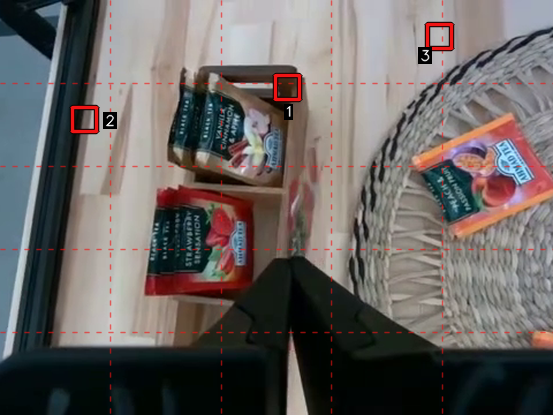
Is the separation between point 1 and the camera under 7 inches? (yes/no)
No.
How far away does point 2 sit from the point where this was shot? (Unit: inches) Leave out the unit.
13.7
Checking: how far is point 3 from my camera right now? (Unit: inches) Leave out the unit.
12.1
